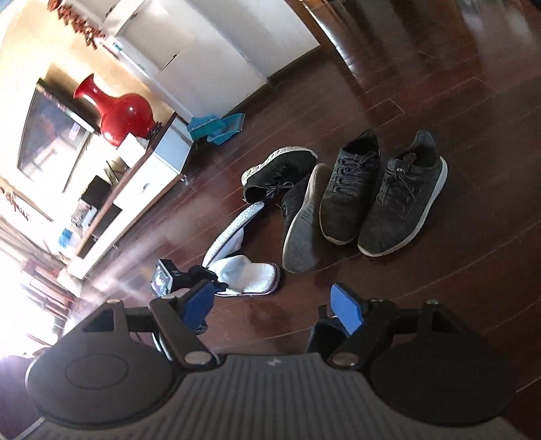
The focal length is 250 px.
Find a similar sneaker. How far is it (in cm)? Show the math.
Pixel: (284, 168)
Opposite edges: (243, 196), (311, 150)
Span in pixels = √((311 - 243)² + (196 - 150)²) = 82 px
Real span ≈ 25.4 cm
Depth = focal length · real span / span in pixels = 250 · 25.4 / 82 = 77.4 cm
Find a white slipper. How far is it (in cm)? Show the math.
Pixel: (247, 277)
Opposite edges: (243, 255), (245, 295)
Span in pixels = √((245 - 243)² + (295 - 255)²) = 40 px
Real span ≈ 10.8 cm
Depth = focal length · real span / span in pixels = 250 · 10.8 / 40 = 67.5 cm
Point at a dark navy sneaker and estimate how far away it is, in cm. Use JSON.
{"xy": [416, 176], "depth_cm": 38.7}
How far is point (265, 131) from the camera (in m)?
1.113
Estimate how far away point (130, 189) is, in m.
1.401
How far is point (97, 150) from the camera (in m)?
1.557
